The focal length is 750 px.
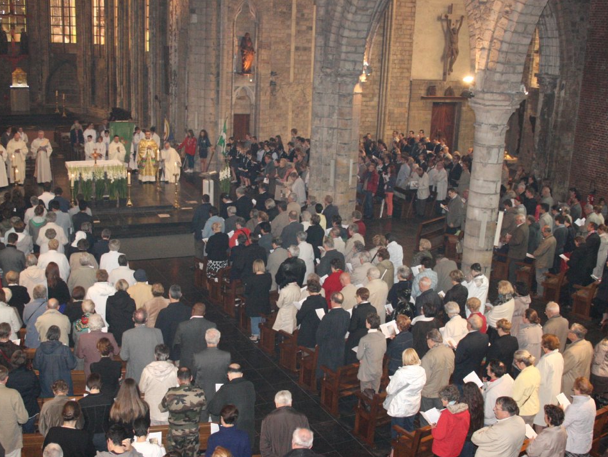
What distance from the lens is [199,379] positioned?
28.2 feet

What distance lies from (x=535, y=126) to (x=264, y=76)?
971 cm

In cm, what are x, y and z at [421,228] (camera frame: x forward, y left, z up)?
(1821, -284, -1)

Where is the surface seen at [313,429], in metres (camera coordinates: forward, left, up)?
(10.02, -0.13, -2.68)

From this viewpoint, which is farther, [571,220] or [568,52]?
[568,52]

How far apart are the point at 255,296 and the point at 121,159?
11.3 meters

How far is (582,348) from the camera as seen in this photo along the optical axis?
955 cm

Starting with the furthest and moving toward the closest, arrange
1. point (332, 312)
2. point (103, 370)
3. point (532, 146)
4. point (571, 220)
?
point (532, 146) > point (571, 220) > point (332, 312) > point (103, 370)

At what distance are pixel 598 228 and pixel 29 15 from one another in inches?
1142

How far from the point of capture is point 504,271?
624 inches

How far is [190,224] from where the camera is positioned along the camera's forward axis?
19.2 m

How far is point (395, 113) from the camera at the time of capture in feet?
95.3

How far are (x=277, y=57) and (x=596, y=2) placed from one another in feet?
36.7

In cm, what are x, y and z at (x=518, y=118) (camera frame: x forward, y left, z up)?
(2826, -800, 410)

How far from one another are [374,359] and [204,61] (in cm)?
1819

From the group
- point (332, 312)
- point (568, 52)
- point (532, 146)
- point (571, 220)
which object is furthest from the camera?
point (532, 146)

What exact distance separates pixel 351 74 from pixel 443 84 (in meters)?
11.5

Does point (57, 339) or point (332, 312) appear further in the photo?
point (332, 312)

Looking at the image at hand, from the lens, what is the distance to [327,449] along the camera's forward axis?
31.3ft

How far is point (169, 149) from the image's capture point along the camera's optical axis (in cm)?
2243

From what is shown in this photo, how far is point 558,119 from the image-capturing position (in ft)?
70.1

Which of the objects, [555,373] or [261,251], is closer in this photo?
[555,373]

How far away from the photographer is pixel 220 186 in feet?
74.1
